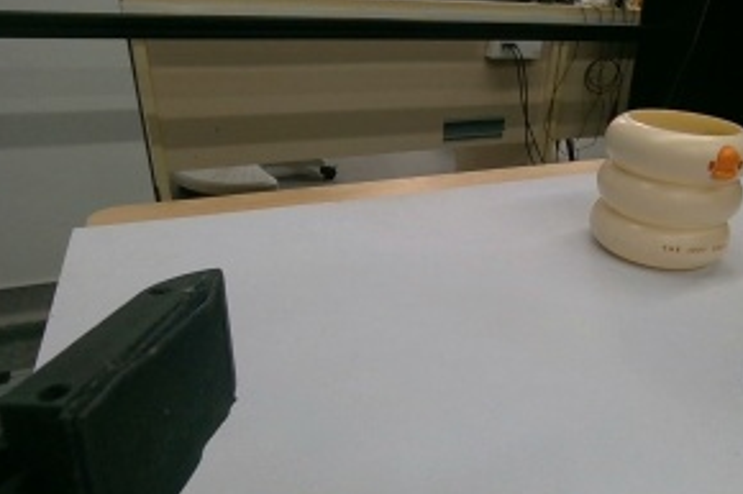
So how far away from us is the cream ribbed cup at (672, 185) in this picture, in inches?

14.8in

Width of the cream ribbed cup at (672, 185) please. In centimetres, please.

10.0cm

